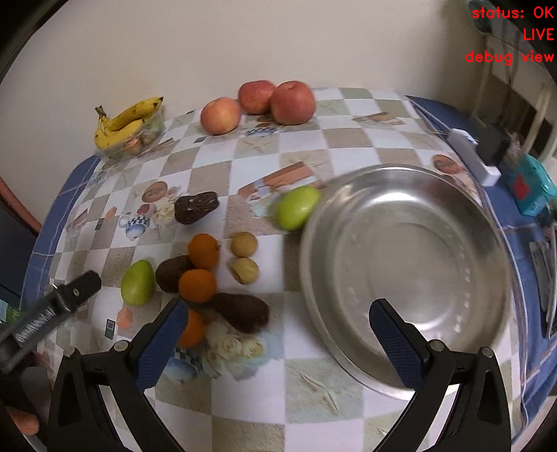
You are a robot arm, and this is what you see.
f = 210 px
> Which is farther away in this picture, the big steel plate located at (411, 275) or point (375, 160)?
The more distant is point (375, 160).
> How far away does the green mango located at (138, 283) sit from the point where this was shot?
Roughly 0.181 meters.
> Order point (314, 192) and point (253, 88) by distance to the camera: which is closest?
It looks like point (314, 192) is nearer.
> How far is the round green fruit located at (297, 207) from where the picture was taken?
I'd say 0.194 meters.
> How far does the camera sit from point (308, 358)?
The camera is 0.157 meters from point (308, 358).
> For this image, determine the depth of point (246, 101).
I'd estimate 0.330 meters.
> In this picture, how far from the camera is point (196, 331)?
0.160 meters from the camera.
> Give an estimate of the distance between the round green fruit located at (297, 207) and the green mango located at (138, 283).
Estimated: 0.177 meters.
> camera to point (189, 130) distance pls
It's 0.376 meters away.
